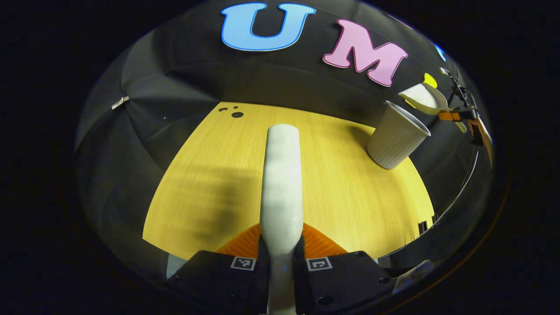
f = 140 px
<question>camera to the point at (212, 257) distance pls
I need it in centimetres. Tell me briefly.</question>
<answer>The z-distance from the camera to the point at (212, 257) is 6.2cm.</answer>
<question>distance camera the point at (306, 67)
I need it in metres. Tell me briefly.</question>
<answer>The point at (306, 67) sits 0.450m from the camera.</answer>
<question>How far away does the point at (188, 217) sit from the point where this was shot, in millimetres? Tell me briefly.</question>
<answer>Looking through the camera, the point at (188, 217) is about 254mm away.</answer>
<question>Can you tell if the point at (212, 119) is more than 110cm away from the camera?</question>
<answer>No</answer>
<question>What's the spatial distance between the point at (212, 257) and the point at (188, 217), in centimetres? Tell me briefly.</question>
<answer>The real-world distance between the point at (212, 257) and the point at (188, 217) is approximately 27.2cm.</answer>
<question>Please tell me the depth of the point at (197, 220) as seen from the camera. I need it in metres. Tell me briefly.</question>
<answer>The distance between the lens and the point at (197, 220) is 0.255m.</answer>
